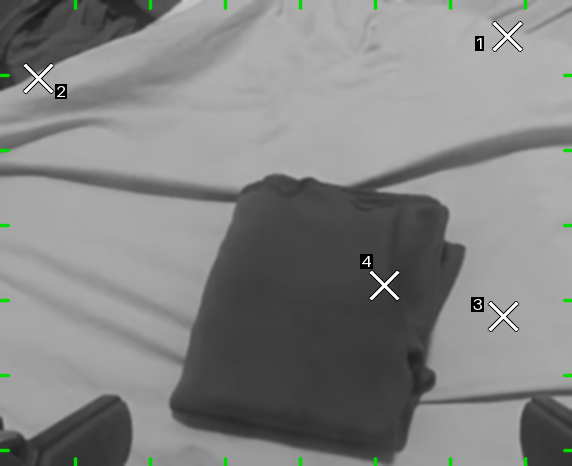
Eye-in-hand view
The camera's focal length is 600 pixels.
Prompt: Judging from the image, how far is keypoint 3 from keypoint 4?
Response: I get 11.8 cm.

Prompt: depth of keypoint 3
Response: That's 52.3 cm.

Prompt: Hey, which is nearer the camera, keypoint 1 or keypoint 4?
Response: Keypoint 4 is closer.

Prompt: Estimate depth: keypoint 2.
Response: The camera is 80.5 cm from keypoint 2.

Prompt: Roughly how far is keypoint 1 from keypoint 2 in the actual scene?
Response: It comes to 67.2 cm.

